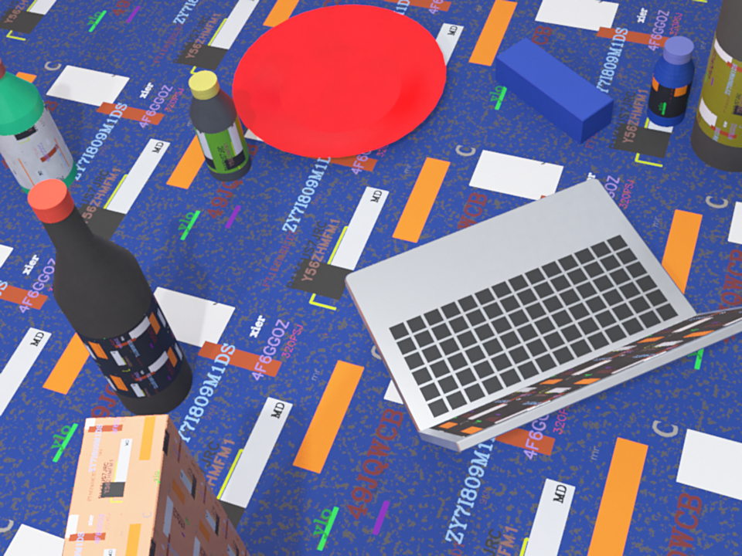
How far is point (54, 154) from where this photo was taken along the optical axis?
3.720 ft

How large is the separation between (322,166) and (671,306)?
1.383ft

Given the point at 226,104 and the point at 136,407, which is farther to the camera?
the point at 226,104

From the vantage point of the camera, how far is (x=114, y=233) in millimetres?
1129

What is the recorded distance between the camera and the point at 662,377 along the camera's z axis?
3.142ft

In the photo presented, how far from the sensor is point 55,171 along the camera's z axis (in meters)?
1.147

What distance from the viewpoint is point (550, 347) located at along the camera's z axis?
0.973 metres

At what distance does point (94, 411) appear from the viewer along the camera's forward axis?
3.277 ft

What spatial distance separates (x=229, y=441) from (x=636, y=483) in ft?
1.256

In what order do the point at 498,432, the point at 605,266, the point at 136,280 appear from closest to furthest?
the point at 498,432, the point at 136,280, the point at 605,266

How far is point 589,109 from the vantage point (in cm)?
111.0

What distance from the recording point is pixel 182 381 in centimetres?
97.9

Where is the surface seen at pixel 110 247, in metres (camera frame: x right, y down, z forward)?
(-0.218, -0.025, 0.834)

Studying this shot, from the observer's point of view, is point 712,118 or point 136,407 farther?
point 712,118

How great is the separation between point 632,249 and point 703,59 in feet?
1.014

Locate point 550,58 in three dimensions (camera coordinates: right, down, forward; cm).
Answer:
(20.9, -25.6, 116.2)

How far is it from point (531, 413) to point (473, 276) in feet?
0.944

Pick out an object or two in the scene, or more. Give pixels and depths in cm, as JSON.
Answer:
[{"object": "bottle", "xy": [218, 129], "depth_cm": 108.6}, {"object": "plate", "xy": [338, 81], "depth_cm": 122.6}]
